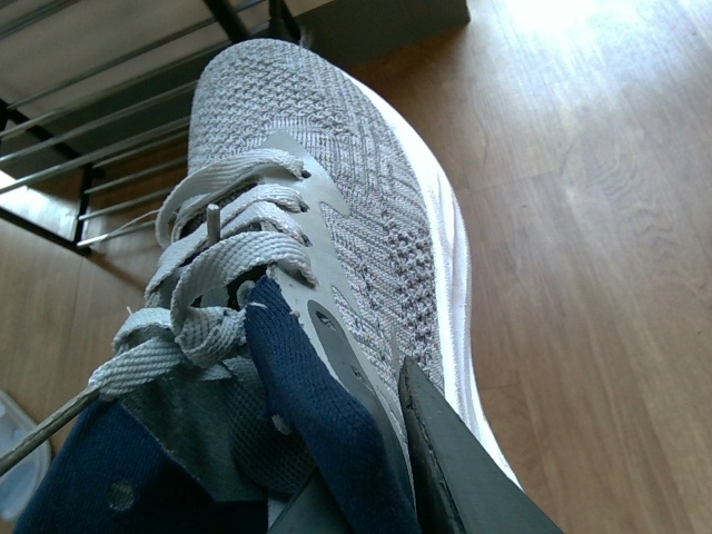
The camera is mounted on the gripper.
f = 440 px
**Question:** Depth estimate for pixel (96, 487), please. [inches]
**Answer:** Its depth is about 3.9 in.

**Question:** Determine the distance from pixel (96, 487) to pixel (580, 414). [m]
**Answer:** Straight line: 0.502 m.

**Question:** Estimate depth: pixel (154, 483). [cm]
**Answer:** 10.2 cm, roughly.

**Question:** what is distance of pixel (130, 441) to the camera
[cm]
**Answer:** About 10.1 cm.

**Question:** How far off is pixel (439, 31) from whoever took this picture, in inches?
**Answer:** 29.2 in.

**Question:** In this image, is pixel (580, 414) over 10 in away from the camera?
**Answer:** yes

